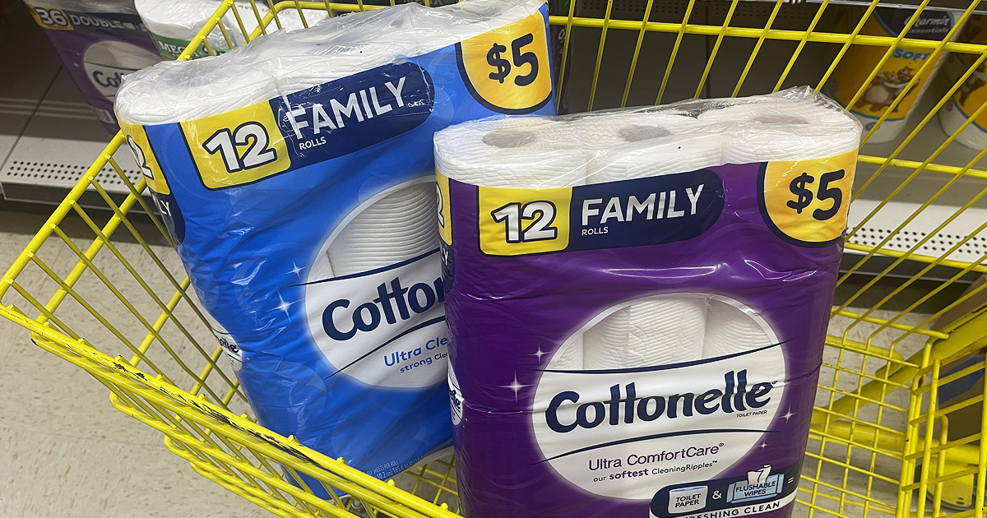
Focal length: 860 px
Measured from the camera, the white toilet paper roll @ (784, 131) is 641 mm away.
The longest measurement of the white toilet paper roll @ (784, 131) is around 120 mm.
